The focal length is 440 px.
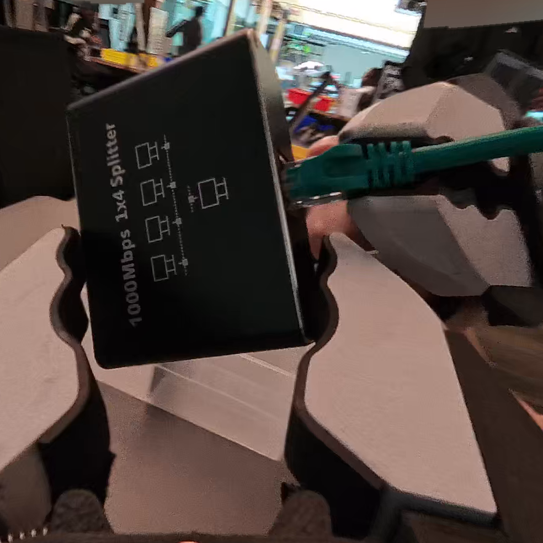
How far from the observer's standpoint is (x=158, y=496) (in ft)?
1.107

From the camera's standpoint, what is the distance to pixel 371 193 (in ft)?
0.399

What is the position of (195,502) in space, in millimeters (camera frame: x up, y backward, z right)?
(-180, -346, -64)

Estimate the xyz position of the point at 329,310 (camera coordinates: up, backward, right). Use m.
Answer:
(-0.008, -0.099, 0.011)

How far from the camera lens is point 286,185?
0.119m

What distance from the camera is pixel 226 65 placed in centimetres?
11.8

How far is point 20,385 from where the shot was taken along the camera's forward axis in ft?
0.234

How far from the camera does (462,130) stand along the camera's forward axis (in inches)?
5.79

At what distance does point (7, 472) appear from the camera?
5.9 centimetres

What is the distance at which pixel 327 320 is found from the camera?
0.318 ft

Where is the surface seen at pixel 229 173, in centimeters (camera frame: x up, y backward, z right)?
(2.6, -11.7, -1.3)

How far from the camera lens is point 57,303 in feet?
0.293
